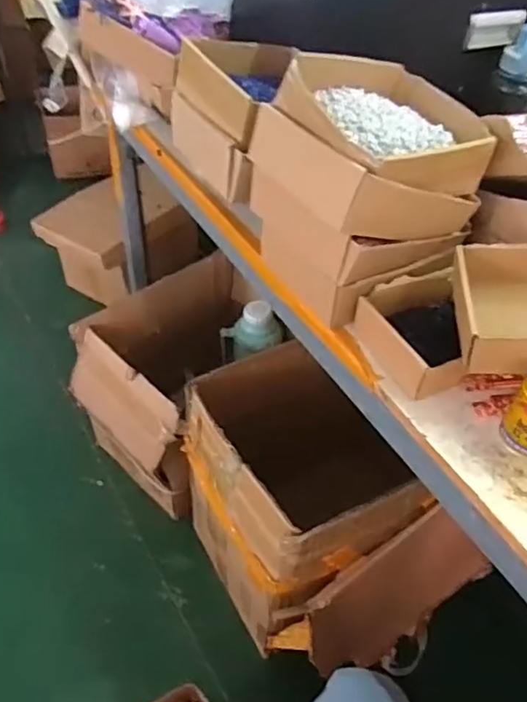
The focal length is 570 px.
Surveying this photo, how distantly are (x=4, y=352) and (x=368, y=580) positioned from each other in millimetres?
1114

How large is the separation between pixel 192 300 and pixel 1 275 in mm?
731

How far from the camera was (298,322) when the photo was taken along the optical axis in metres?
0.773

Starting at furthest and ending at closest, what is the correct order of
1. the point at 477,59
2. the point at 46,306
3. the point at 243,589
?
the point at 46,306
the point at 243,589
the point at 477,59

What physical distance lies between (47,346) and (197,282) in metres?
0.526

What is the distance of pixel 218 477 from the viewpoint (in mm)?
896

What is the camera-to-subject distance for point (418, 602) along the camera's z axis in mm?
977

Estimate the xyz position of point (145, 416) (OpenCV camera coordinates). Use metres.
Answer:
(-0.223, 0.125, 1.076)

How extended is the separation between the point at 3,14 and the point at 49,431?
1441 millimetres

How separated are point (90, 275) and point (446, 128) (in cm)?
117.2

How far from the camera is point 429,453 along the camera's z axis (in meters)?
0.599

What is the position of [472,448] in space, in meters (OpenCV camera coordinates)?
(0.221, 0.104, 0.587)

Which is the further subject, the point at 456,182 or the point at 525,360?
the point at 456,182

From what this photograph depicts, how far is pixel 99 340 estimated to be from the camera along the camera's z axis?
1.144 m

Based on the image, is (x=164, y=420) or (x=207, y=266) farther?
(x=207, y=266)

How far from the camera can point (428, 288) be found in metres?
0.683

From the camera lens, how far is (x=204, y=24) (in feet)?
3.415

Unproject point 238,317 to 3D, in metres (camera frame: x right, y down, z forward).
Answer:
(-0.057, -0.073, 1.317)

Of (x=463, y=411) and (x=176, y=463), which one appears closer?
(x=463, y=411)

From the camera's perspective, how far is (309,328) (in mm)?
746

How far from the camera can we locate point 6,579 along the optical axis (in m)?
1.155

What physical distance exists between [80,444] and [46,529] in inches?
8.16

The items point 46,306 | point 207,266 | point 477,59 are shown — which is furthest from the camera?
point 46,306
